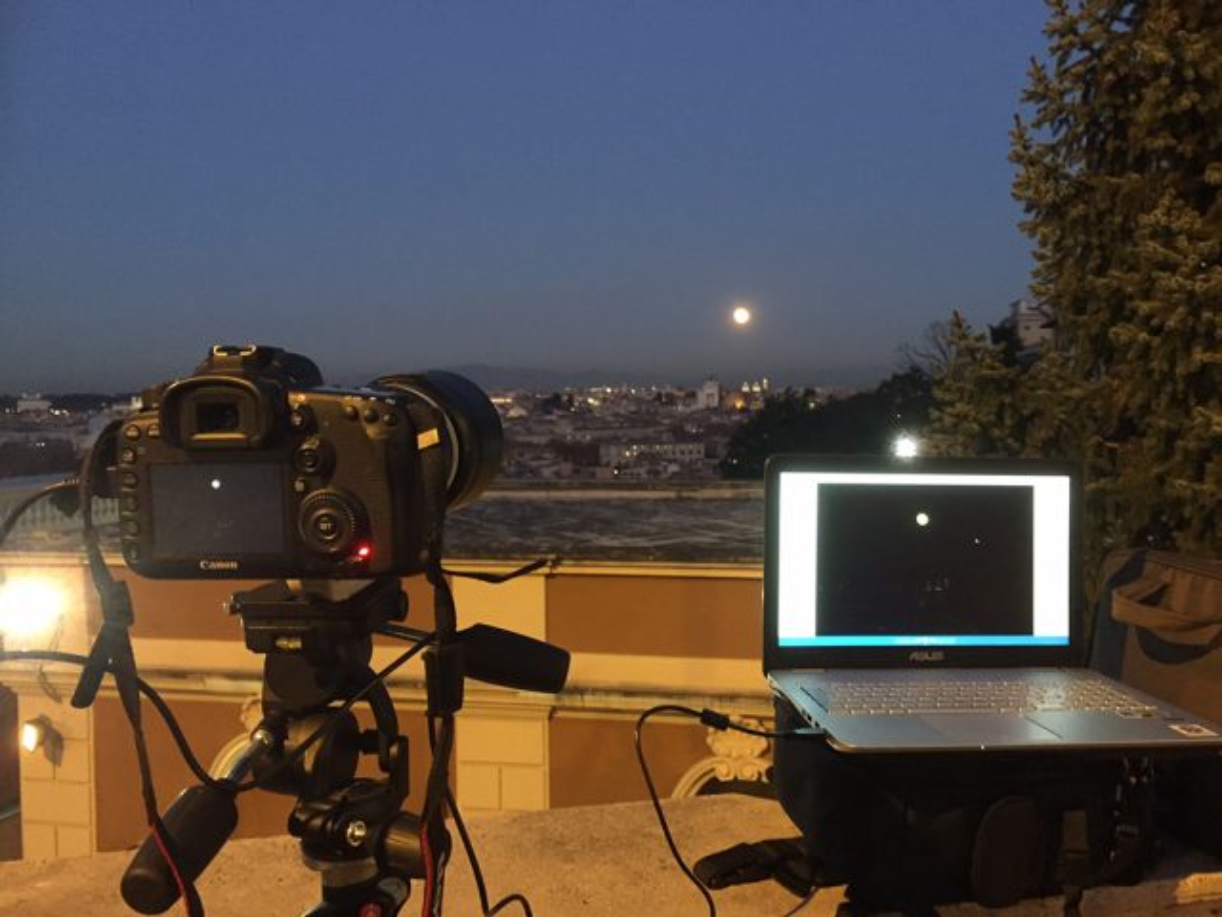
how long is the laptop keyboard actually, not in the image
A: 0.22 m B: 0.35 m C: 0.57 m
B
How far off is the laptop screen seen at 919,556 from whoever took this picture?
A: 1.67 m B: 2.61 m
A
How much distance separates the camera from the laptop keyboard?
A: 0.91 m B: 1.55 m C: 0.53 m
B
